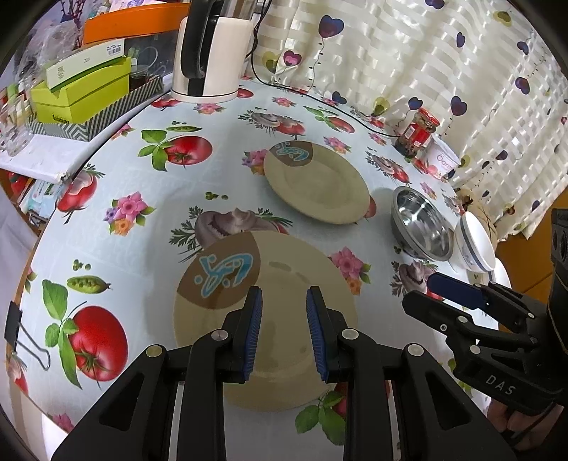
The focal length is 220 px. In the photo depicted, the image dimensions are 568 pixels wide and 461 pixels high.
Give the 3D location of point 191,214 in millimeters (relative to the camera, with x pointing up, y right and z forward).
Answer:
(24, -92, 208)

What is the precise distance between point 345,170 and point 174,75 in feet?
1.208

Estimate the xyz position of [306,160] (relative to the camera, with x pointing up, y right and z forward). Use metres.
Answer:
(0.109, 0.035, 0.295)

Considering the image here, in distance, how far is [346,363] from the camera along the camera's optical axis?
0.066m

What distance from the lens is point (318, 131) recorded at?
378mm

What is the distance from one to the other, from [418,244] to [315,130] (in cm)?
27.8

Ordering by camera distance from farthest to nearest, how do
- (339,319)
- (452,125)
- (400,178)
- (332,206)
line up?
(452,125) > (400,178) > (332,206) > (339,319)

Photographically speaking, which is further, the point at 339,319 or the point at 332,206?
the point at 332,206

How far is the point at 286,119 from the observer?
0.372 meters

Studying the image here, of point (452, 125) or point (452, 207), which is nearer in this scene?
point (452, 207)

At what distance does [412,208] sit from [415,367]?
0.295m

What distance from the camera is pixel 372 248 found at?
255mm

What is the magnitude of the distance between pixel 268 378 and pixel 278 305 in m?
0.064

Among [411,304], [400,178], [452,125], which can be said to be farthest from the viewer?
[452,125]

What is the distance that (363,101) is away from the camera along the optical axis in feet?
1.635

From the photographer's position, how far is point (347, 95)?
1.609 ft

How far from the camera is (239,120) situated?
1.067ft

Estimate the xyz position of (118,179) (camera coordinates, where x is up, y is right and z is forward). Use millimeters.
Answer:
(71, -198, 202)

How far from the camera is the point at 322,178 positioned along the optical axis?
0.289 meters

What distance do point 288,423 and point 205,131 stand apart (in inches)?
14.53

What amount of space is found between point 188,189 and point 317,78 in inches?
18.70

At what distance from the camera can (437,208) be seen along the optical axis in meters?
0.382

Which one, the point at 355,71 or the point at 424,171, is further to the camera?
the point at 424,171
